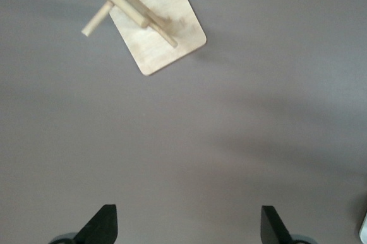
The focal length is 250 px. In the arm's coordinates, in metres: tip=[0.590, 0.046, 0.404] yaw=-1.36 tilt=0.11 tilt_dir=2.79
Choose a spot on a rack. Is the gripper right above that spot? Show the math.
Rack: pixel (158, 30)
Going straight down, the gripper lands at: (210, 121)
Error right in the image: about -0.072 m
Error up in the image: about 0.173 m
Image right, in the arm's axes = (cos(yaw), sin(yaw)) = (cos(-1.36), sin(-1.36)) = (0.209, -0.978)
Image up, in the arm's axes = (-sin(yaw), cos(yaw)) = (0.978, 0.209)
Move = error right * image right + error up * image up = -0.072 * (0.209, -0.978) + 0.173 * (0.978, 0.209) = (0.154, 0.107) m
Goal = tip + move = (0.590, 0.046) + (0.154, 0.107) = (0.744, 0.153) m
Distance to move = sqrt(0.154^2 + 0.107^2) = 0.188 m
Lined up (within 0.02 m)? 0.188 >= 0.02, so no
